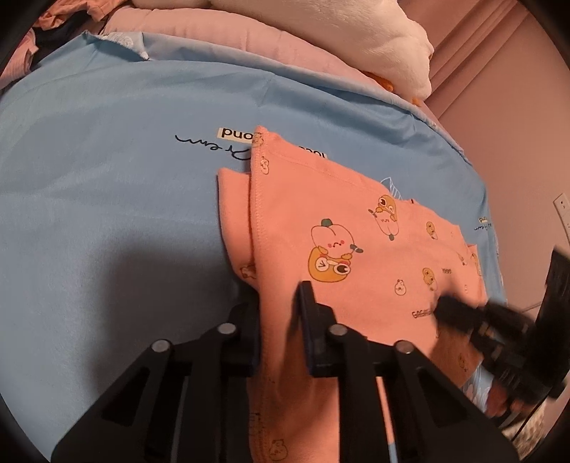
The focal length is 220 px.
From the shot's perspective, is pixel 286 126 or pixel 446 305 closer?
pixel 446 305

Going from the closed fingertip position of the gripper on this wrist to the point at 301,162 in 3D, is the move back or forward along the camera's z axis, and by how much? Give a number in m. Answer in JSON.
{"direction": "forward", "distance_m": 0.036}

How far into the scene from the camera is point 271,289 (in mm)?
104

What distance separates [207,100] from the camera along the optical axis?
165 millimetres

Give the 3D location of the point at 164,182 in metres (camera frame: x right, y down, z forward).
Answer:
(-0.076, -0.031, 0.119)

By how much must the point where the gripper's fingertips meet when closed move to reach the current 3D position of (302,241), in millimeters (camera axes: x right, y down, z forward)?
(10, -30, 3)

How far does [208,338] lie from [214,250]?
0.055 m

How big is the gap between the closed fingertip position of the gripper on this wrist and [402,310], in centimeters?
8.9

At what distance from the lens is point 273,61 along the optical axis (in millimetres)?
186

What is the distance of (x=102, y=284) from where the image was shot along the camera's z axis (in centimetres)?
7.8

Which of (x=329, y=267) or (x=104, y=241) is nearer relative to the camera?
(x=104, y=241)

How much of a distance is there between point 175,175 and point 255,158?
56 mm

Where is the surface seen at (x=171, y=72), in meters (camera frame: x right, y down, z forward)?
(-0.114, -0.160, 0.152)

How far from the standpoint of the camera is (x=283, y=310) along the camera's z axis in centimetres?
10.2

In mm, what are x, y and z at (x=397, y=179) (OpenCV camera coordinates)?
(152, -72, 264)

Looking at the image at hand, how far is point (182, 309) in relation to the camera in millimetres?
94

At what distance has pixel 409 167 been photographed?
29.7 cm

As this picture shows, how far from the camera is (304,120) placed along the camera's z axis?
216mm

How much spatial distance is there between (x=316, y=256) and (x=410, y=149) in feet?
0.986

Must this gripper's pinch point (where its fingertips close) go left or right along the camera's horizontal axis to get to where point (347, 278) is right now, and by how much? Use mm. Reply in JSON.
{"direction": "right", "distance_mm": 40}

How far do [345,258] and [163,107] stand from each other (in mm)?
188

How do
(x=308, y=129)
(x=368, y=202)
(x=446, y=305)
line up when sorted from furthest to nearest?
(x=308, y=129) → (x=368, y=202) → (x=446, y=305)

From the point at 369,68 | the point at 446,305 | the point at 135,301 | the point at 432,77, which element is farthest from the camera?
the point at 432,77

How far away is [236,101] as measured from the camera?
0.181 metres

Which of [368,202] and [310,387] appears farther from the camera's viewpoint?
[368,202]

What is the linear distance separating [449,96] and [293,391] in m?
1.551
